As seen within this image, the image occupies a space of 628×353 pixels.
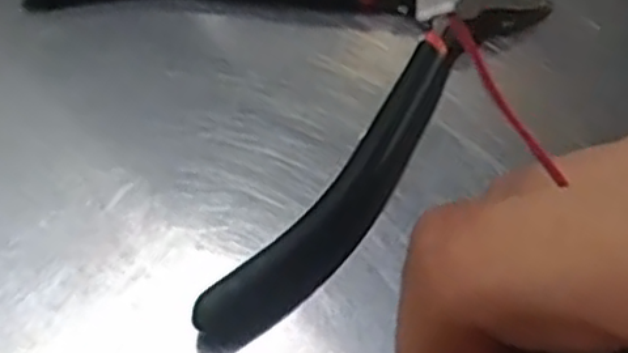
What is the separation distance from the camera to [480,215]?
124mm

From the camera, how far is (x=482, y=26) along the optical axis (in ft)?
0.818

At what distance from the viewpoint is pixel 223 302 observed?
0.620 ft

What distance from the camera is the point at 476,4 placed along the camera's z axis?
0.813 ft

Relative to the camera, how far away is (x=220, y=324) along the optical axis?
188mm

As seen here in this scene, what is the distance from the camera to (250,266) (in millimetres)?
192
